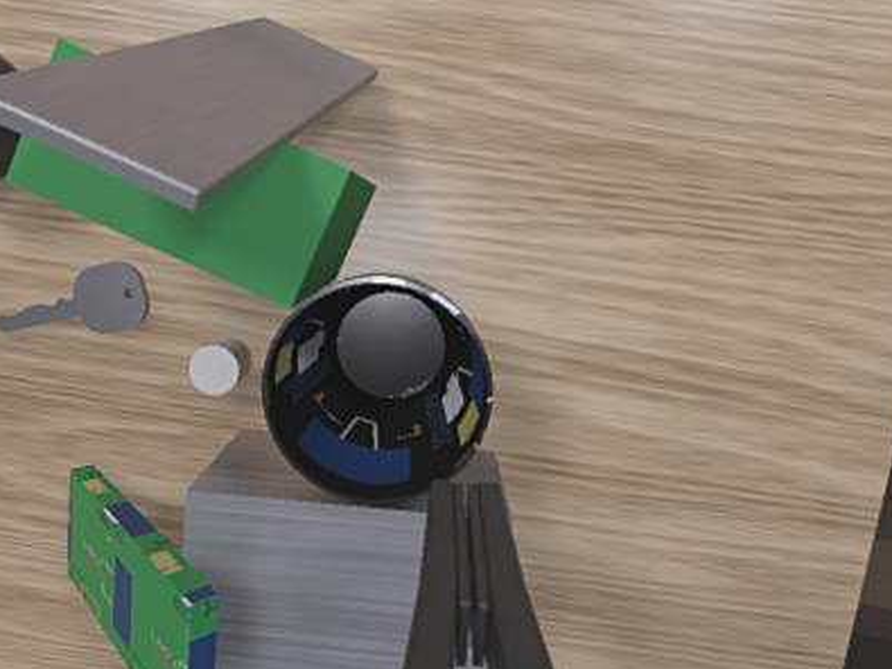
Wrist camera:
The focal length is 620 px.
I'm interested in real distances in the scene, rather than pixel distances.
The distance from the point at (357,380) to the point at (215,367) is 5.2 centimetres.
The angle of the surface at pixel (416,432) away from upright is 12 degrees.
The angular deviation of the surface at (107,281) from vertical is 90 degrees.
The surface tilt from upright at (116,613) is 46 degrees.
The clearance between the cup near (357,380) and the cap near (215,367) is 2.7 centimetres.
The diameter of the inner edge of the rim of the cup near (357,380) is 6.1 centimetres.
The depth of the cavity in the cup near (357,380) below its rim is 6.3 centimetres.
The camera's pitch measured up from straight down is 11 degrees.
